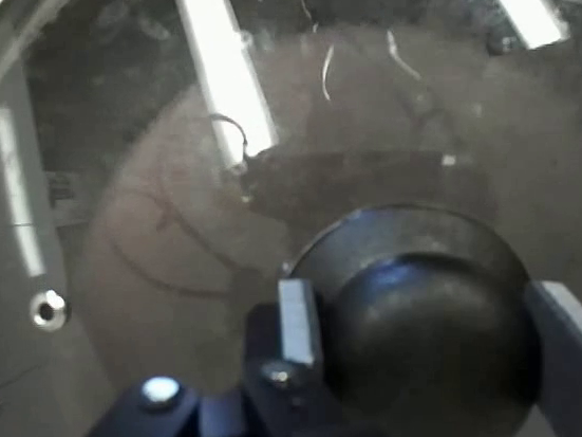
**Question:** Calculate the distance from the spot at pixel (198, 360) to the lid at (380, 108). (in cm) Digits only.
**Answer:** 7.4

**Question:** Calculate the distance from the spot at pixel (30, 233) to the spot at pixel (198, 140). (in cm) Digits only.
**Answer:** 4.6

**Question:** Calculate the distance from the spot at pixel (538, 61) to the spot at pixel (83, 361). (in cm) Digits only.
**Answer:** 13.0

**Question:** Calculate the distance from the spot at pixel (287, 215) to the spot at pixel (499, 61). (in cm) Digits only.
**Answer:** 6.1

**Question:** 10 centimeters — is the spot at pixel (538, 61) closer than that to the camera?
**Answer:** No

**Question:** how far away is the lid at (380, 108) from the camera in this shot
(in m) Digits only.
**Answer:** 0.183

